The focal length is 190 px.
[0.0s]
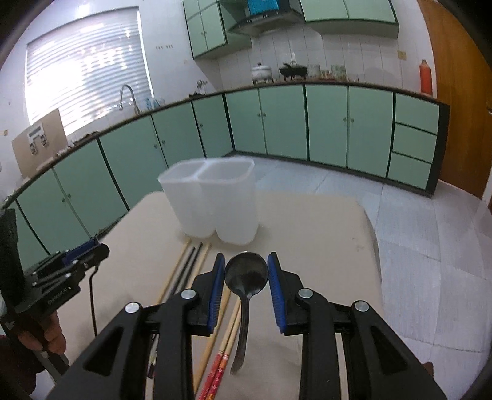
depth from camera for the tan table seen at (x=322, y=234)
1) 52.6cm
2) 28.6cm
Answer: 2
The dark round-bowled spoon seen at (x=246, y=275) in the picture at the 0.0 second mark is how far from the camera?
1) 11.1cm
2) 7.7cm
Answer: 1
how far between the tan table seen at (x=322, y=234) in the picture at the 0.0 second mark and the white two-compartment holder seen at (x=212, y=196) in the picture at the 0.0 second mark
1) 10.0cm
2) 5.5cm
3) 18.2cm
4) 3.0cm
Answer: 3
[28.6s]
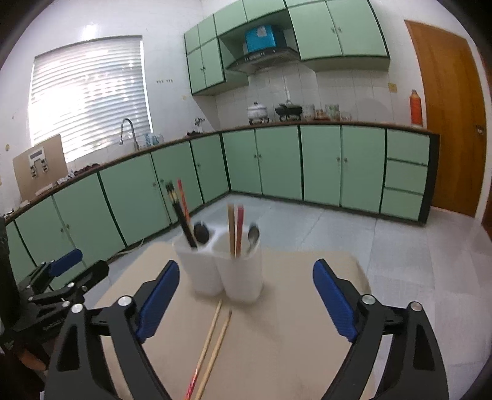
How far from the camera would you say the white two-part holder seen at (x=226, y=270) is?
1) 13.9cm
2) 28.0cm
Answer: 2
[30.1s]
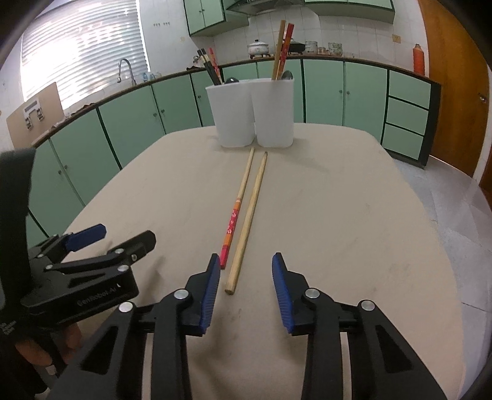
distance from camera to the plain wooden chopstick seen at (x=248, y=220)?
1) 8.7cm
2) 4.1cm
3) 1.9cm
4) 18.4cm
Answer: 4
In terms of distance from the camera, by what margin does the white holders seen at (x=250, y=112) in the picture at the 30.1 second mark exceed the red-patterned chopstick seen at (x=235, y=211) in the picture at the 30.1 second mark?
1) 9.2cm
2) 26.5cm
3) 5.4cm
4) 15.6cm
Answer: 1
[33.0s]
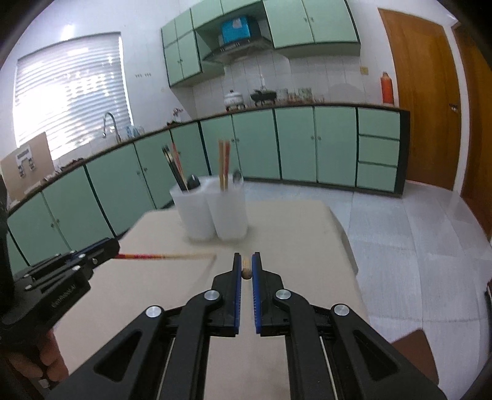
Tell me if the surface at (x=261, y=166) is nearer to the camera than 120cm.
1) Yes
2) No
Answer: 2
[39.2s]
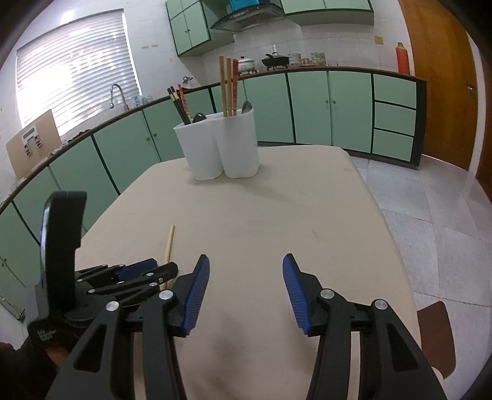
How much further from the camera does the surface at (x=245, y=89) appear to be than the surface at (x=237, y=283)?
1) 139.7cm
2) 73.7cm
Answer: 1
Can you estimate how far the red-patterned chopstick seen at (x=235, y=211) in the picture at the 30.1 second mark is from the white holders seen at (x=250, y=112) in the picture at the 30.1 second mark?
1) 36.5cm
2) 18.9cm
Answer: 2
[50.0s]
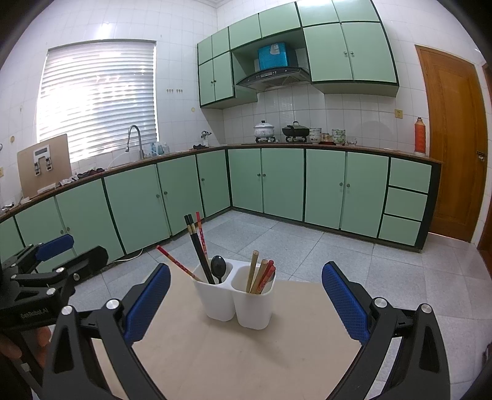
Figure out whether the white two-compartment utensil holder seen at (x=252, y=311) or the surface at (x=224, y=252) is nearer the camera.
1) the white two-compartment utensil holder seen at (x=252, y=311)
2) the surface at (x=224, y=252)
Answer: 1
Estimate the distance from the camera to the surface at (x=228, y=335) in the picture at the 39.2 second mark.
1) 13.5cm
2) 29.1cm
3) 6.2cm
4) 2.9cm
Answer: 1
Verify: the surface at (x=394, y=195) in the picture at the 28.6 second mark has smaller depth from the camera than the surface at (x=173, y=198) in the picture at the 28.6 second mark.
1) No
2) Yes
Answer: 1
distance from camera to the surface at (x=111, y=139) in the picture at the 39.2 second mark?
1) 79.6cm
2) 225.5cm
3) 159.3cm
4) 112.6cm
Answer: 4
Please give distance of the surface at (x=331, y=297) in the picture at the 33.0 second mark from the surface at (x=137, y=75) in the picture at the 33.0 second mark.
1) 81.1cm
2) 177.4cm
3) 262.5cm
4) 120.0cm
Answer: 3
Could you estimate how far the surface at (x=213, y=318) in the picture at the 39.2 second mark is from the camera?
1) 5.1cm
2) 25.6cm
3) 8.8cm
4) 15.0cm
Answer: 4
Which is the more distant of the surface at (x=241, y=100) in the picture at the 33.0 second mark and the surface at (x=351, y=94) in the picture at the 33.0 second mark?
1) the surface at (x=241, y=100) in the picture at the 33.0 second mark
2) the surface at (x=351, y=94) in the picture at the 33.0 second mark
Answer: 1
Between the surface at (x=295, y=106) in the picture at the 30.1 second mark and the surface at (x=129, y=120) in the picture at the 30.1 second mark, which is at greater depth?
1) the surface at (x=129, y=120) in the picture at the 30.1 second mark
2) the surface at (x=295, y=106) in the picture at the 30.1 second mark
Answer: 2
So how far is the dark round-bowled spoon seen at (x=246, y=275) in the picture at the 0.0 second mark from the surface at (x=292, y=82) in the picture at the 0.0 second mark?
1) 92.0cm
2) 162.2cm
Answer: 2
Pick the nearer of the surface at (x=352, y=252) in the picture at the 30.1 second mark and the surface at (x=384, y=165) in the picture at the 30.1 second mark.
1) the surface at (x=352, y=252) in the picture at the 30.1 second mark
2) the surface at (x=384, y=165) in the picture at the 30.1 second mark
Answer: 1
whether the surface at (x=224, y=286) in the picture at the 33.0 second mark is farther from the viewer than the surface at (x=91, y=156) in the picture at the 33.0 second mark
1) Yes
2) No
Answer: 2
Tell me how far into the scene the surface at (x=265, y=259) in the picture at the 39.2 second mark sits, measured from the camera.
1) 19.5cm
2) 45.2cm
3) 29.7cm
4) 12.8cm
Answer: 1
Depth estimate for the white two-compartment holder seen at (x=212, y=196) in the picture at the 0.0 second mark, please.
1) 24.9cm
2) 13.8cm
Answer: 1
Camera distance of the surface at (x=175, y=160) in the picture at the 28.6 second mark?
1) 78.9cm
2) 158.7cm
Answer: 2
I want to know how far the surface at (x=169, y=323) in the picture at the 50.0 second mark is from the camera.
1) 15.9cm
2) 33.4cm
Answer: 2
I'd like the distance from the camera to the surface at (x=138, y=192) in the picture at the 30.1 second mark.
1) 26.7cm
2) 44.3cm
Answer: 1
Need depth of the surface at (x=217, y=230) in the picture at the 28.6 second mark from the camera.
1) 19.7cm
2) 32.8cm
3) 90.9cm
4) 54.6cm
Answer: 2
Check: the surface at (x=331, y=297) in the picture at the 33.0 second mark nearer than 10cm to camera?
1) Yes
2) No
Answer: 2
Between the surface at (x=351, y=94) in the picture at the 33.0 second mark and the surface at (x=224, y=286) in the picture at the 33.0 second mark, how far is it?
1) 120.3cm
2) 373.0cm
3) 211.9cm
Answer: 3
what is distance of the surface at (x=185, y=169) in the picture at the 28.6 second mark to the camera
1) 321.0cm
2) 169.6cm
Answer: 2
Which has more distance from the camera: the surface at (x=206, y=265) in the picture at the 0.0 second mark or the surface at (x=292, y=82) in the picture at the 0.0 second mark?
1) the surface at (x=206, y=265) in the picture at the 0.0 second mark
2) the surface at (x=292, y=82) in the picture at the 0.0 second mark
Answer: 2
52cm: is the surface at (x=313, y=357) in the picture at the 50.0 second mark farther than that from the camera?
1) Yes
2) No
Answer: 2
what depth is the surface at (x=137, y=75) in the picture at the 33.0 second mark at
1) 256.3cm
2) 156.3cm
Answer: 2
